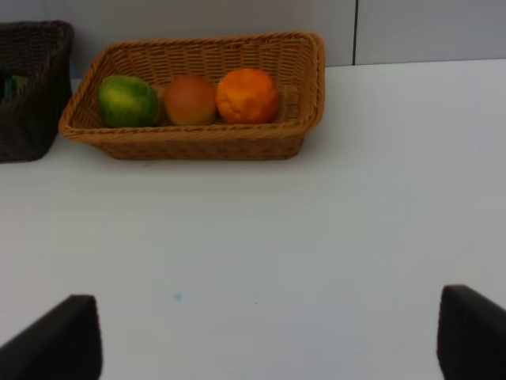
How far do the fingertips need to slide left or right to match up with the tan basket at x=198, y=142? [millimetres]
=> 61 millimetres to the left
For this image, determine the depth of the tan basket at x=198, y=142. [millimetres]
=> around 520 millimetres
